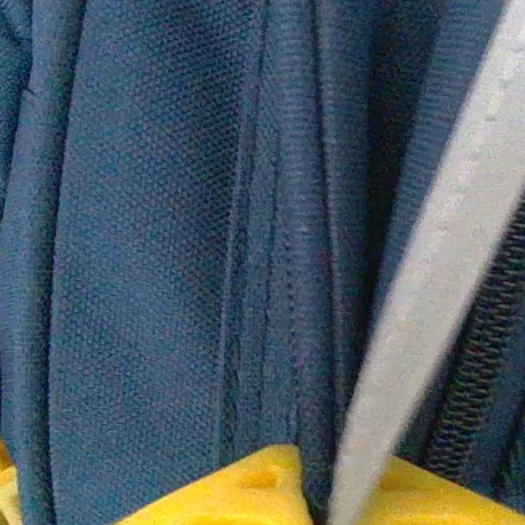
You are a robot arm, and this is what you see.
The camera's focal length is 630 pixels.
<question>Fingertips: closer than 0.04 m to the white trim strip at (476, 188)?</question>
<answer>No</answer>
